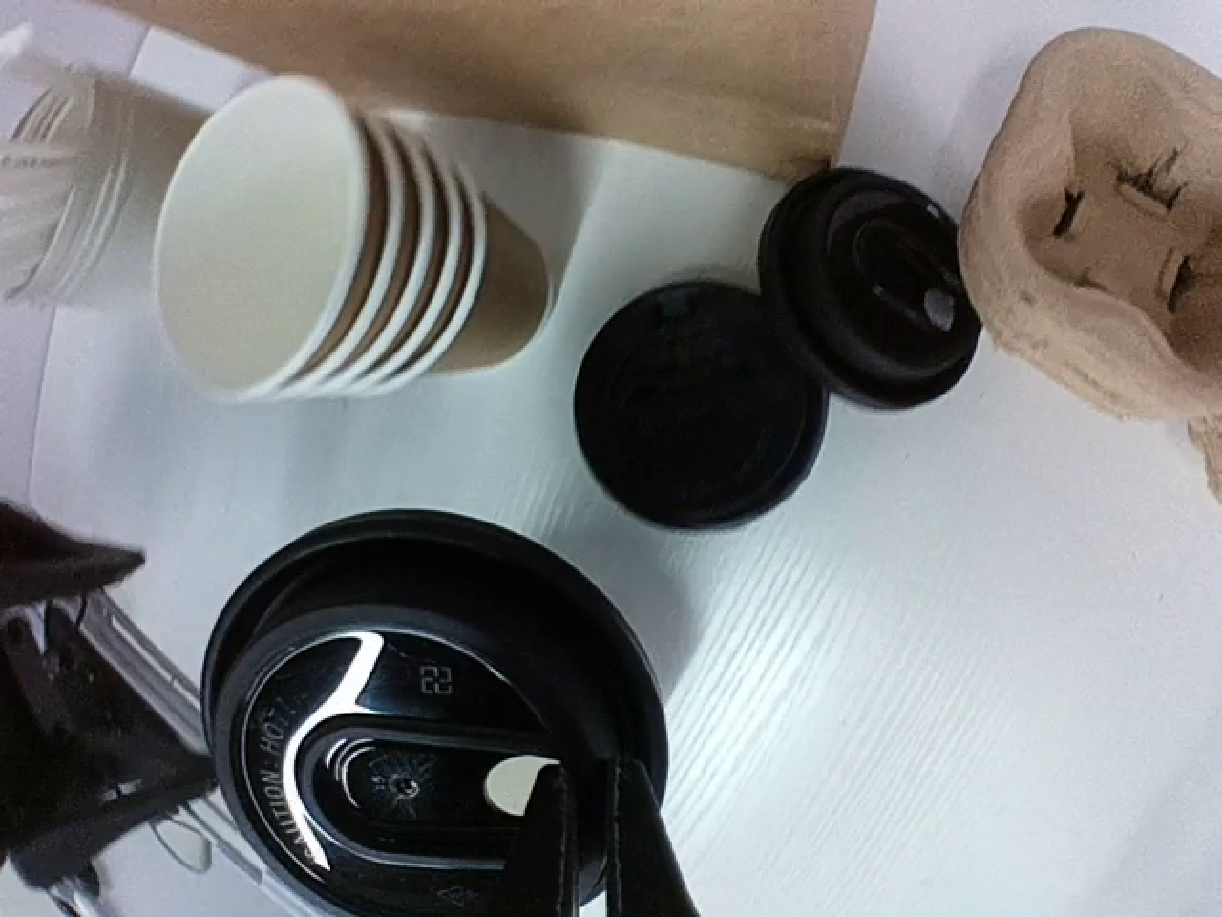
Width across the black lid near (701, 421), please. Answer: I'd say 3.1 inches.
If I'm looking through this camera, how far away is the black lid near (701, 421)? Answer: Roughly 8.7 inches.
